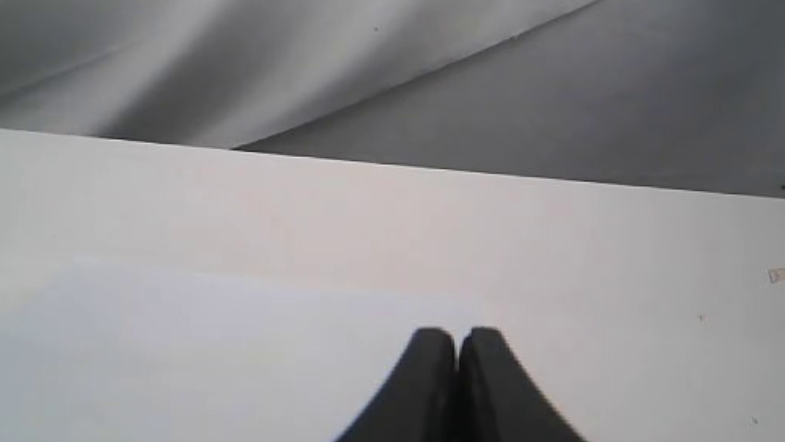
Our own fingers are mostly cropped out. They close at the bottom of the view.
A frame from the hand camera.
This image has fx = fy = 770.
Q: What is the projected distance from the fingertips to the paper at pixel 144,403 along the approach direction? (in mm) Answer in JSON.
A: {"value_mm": 271}
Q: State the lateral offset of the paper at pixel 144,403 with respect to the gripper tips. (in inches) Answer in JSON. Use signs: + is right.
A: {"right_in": -6.5}
